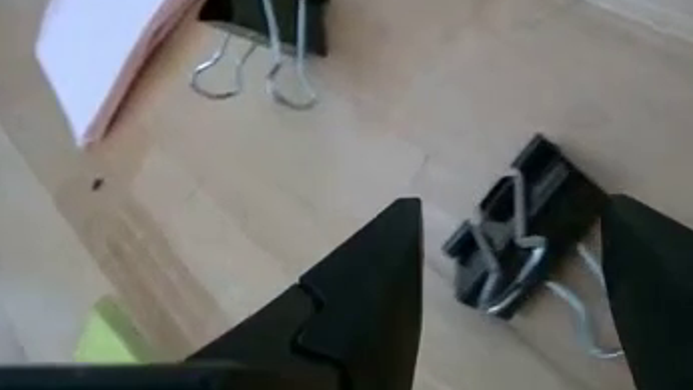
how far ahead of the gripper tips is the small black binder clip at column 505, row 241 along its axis About 1.2 centimeters.
